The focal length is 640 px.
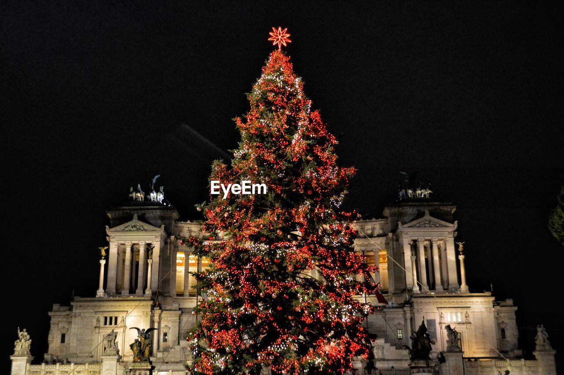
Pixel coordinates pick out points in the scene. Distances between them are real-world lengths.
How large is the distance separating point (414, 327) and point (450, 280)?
9.07 meters

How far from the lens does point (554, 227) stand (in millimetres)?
56844

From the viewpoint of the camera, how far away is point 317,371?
32969mm

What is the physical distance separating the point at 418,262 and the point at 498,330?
447 inches

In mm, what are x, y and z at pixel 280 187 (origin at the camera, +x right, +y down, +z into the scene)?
(-85, 24, 35531)

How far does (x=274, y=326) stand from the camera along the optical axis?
32.9 metres

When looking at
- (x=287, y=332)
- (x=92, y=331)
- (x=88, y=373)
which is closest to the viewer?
(x=287, y=332)

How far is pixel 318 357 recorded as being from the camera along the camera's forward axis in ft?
108

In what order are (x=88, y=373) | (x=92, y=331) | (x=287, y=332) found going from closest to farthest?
1. (x=287, y=332)
2. (x=88, y=373)
3. (x=92, y=331)

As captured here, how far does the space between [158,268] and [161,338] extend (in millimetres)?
9295

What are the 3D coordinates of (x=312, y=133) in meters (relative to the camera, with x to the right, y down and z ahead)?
(1.78, -3.12, 37.25)

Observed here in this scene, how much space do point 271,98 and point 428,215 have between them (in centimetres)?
4163

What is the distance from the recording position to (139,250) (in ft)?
252

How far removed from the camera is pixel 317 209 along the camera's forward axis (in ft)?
116

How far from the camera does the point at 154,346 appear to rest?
67.4m

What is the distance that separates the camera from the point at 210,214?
118ft

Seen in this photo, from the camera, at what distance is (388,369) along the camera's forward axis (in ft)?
167

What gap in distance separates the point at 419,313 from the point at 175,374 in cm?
2913

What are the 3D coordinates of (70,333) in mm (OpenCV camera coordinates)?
(-22801, 15754, 69125)

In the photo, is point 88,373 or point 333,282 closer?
point 333,282

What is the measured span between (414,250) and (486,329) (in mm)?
12252

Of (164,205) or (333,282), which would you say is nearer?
(333,282)
